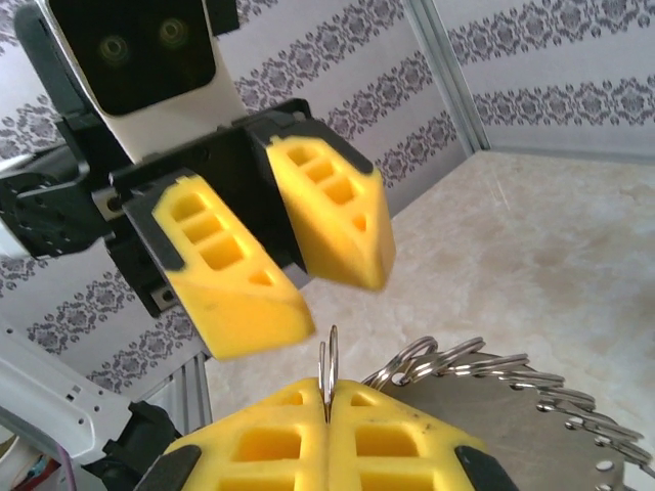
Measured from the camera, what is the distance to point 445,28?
757 millimetres

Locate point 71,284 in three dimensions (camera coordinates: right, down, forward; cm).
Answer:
(-44.4, 6.1, 69.1)

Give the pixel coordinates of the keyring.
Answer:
(491,404)

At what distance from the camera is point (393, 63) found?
0.779 meters

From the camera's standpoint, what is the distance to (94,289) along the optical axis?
0.706 meters

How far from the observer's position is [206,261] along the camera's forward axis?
112mm

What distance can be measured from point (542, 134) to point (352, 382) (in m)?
0.778

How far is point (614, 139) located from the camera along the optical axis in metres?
0.607

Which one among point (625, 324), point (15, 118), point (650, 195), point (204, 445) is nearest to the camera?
point (204, 445)

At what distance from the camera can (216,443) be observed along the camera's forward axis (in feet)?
0.211

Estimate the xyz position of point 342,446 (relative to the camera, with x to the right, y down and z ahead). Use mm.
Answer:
(2, 31, 63)

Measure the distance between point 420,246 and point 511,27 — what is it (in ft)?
1.243

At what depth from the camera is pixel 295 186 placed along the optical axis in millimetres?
137

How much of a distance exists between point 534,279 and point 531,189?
0.695 ft

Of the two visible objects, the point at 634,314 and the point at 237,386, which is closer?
the point at 634,314

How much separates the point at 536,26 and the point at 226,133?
641 millimetres

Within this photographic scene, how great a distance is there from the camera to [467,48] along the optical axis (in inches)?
29.39

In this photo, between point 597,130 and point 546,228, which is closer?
point 546,228
